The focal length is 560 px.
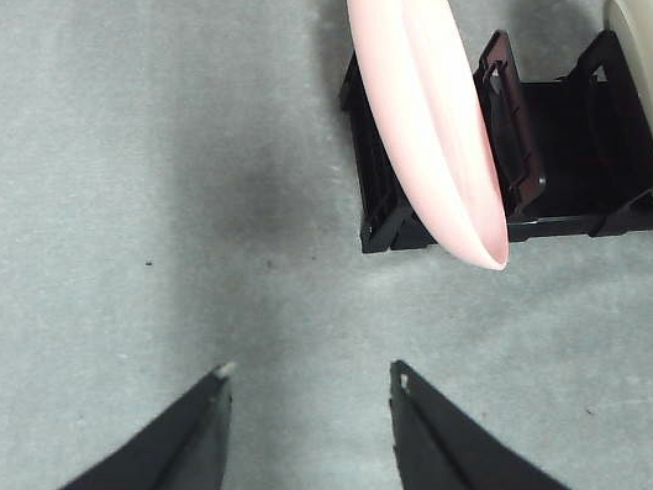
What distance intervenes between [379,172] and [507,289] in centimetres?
11.8

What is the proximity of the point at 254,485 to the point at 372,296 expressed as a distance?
13.0 cm

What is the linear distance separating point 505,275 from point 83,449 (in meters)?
0.28

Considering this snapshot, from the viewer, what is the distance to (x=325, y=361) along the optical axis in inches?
13.25

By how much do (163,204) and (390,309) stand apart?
0.16m

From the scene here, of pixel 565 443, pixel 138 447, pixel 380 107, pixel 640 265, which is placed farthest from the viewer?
pixel 640 265

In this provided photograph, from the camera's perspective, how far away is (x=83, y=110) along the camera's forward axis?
0.37m

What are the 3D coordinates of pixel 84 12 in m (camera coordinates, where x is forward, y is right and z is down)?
(0.394, -0.171, -0.164)

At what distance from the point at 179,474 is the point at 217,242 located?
27.2 cm

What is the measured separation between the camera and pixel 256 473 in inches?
12.20

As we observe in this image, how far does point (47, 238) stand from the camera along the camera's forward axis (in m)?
0.34

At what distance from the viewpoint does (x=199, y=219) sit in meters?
0.35

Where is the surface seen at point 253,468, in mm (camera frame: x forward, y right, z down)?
(310, -40, 124)

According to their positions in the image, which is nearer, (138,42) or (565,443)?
(565,443)

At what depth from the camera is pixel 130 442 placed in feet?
0.29

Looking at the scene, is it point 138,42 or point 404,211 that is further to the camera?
point 138,42

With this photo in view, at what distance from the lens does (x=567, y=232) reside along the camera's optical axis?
386 mm

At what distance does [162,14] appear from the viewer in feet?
1.32

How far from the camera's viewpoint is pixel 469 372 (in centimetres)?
34.8

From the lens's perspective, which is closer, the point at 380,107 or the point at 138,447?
the point at 138,447

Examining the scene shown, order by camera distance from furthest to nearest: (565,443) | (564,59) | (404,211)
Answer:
(564,59)
(565,443)
(404,211)

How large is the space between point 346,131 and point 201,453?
1.055ft

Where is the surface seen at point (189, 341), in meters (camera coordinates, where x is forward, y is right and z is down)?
(0.328, -0.081, 0.057)
